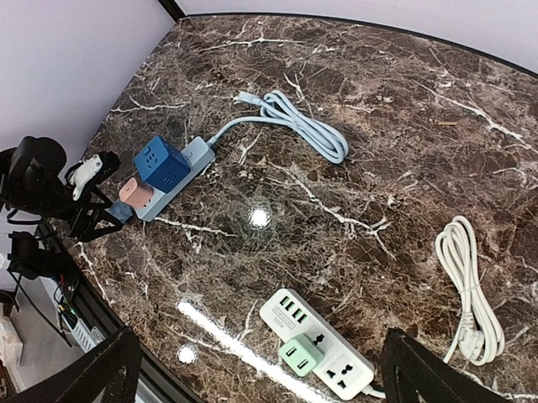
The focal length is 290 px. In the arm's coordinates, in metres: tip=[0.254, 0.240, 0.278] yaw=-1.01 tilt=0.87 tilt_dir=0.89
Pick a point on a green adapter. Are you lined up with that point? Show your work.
Green adapter: pixel (298, 353)
Going straight down, the gripper lands at: (339, 316)
Gap right in the image ≈ -0.034 m
Gap up in the image ≈ -0.034 m
Image right, in the arm's axes = (cos(yaw), sin(yaw)) = (cos(-1.01), sin(-1.01)) = (0.532, -0.847)
Image up, in the arm's axes = (-sin(yaw), cos(yaw)) = (0.847, 0.532)
Move = gap right × image right + gap up × image up = -0.034 × (0.532, -0.847) + (-0.034) × (0.847, 0.532) = (-0.047, 0.011) m
Goal = tip + move = (0.254, 0.240) + (-0.047, 0.011) = (0.207, 0.251) m
Length of the move = √((-0.047)² + 0.011²) = 0.048 m
Lined up (within 0.02 m)? 0.048 ≥ 0.02, so no
